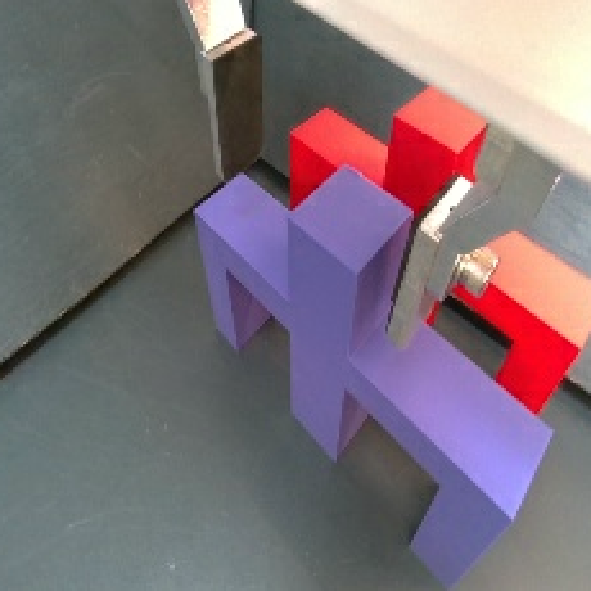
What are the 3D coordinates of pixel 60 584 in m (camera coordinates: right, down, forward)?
(-0.101, 0.093, 0.166)

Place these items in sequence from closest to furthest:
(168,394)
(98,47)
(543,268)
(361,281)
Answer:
(361,281) < (543,268) < (168,394) < (98,47)

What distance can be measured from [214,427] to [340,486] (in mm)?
67

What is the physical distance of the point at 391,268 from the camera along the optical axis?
0.142 metres

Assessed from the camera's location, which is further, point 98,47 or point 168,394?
point 98,47

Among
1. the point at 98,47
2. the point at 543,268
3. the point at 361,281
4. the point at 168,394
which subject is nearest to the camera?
the point at 361,281

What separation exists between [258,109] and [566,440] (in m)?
0.193

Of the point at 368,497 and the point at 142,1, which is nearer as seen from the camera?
the point at 368,497

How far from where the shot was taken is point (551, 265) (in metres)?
0.170

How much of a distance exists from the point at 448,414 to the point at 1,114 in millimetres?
254

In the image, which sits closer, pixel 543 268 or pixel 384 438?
pixel 543 268

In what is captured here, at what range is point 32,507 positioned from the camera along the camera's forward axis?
183 mm

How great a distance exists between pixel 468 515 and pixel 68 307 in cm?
22.3

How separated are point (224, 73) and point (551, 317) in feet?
0.450

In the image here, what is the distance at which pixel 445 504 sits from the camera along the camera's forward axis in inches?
5.49

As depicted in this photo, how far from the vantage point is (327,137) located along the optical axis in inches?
8.59

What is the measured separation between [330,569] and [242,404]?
7.5cm

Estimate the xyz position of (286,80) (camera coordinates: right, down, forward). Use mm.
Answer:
(-7, -124, 313)

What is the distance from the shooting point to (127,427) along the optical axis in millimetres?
204

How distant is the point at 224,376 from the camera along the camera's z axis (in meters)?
0.221

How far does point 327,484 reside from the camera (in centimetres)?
19.1

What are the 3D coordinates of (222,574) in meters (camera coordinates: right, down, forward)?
(-0.032, 0.090, 0.170)

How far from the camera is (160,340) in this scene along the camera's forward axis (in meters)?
0.233
